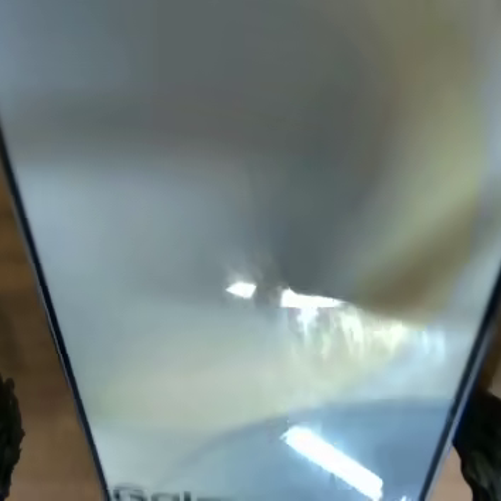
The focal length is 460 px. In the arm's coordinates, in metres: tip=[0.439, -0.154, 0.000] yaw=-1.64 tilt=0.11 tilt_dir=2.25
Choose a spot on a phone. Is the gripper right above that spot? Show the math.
Phone: at (276, 149)
Going straight down, the gripper lands at: (239, 409)
Offset right in the picture ≈ 0.005 m
Offset up in the picture ≈ 0.055 m
Picture right, in the arm's axes = (cos(yaw), sin(yaw)) = (cos(-1.64), sin(-1.64)) = (-0.069, -0.998)
Picture up, in the arm's axes = (-sin(yaw), cos(yaw)) = (0.998, -0.069)
Move = offset right × picture right + offset up × picture up = 0.005 × (-0.069, -0.998) + 0.055 × (0.998, -0.069) = (0.055, -0.009) m
Goal = tip + move = (0.439, -0.154) + (0.055, -0.009) = (0.494, -0.163) m
Length of the move = √(0.055² + (-0.009)²) = 0.056 m
Lined up (within 0.02 m)? 0.056 ≥ 0.02, so no
